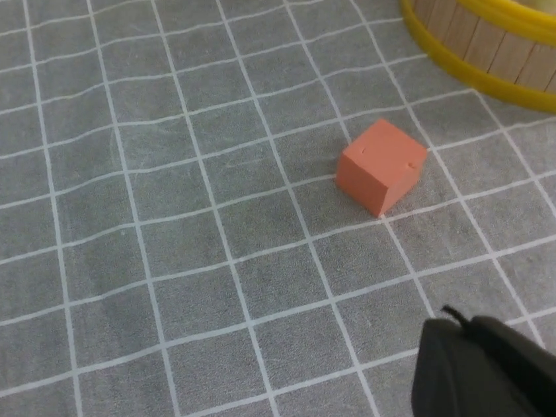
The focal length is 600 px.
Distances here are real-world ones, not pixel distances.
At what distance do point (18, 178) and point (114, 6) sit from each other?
0.164 m

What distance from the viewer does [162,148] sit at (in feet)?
1.249

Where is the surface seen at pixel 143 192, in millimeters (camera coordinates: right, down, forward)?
(-82, -10, 361)

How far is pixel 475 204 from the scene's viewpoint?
36.5 centimetres

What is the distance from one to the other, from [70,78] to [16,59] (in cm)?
4.7

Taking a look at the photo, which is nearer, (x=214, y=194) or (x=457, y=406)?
(x=457, y=406)

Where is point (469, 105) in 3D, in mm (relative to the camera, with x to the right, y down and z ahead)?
(125, -68, 407)

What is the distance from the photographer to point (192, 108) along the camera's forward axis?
39.9cm

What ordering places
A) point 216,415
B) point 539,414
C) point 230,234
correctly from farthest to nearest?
1. point 230,234
2. point 216,415
3. point 539,414

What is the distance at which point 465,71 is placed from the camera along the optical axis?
0.410 m

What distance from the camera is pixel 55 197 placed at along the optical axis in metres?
0.358

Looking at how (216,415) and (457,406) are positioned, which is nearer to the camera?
(457,406)

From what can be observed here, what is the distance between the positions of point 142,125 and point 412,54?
19.4 cm

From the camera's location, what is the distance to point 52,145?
0.380 m

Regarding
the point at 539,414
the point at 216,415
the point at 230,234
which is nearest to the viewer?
the point at 539,414

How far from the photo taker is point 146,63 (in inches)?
16.50

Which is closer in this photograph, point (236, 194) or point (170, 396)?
point (170, 396)

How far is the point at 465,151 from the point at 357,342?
147mm

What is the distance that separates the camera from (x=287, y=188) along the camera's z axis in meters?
0.367

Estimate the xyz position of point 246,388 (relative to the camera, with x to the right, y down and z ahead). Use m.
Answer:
(-0.016, 0.091, 0.302)

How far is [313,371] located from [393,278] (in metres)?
0.071

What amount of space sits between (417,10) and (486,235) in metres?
0.173

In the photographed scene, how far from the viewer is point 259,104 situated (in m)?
0.401
